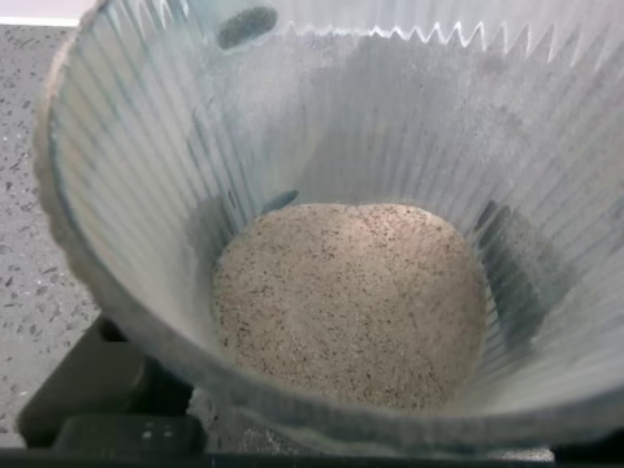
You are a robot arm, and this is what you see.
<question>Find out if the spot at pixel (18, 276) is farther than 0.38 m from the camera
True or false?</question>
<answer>False</answer>
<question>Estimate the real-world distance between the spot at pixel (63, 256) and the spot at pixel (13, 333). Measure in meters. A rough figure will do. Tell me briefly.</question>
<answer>Straight line: 0.03 m.</answer>
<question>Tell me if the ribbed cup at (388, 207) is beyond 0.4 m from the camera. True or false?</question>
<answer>False</answer>
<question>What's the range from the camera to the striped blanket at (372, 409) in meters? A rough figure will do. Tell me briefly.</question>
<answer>There isn't a striped blanket in this view.</answer>
